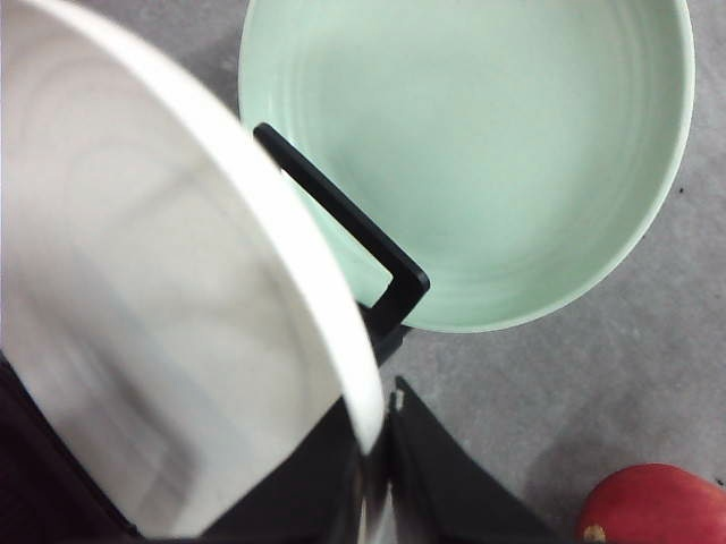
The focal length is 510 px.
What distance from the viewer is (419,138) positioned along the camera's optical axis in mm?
255

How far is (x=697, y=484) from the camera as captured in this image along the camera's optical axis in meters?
0.223

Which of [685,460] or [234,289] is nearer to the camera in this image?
[234,289]

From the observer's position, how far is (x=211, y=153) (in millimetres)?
93

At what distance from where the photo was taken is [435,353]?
0.289 meters

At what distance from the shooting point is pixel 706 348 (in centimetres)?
31.6

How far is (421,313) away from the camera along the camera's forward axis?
0.257 meters

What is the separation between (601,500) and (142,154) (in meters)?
0.231

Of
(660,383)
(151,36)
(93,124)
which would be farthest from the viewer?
(151,36)

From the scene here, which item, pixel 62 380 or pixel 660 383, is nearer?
pixel 62 380

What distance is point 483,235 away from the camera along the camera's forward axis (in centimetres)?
24.7

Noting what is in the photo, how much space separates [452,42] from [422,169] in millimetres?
59

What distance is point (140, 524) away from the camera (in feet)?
0.617

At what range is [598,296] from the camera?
1.045ft

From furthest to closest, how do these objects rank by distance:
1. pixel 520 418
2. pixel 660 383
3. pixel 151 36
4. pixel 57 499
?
pixel 151 36 → pixel 660 383 → pixel 520 418 → pixel 57 499

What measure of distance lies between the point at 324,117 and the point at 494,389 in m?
0.174

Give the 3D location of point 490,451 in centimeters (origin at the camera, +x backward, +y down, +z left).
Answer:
(-27.3, 9.5, -6.0)

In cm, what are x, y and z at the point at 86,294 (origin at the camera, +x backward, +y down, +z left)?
(-17.4, 0.8, 9.8)

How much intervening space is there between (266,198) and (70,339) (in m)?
0.136

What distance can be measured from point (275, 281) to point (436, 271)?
0.133m

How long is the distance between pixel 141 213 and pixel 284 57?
14.8cm

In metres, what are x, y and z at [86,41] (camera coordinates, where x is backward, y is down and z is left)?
(-0.126, -0.056, 0.071)
